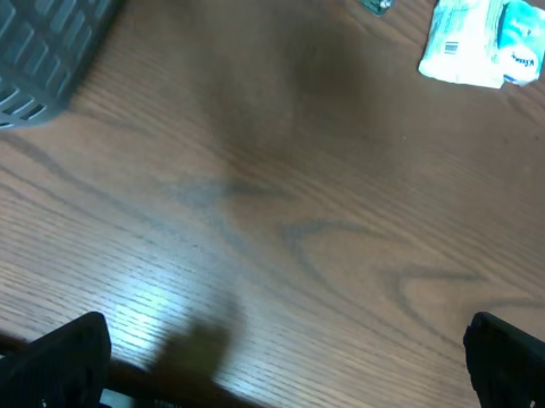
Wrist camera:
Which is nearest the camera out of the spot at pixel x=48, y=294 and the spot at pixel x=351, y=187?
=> the spot at pixel x=48, y=294
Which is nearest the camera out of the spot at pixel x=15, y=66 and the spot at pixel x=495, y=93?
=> the spot at pixel x=15, y=66
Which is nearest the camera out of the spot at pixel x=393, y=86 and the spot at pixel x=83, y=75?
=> the spot at pixel x=83, y=75
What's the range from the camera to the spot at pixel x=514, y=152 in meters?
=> 0.387 m
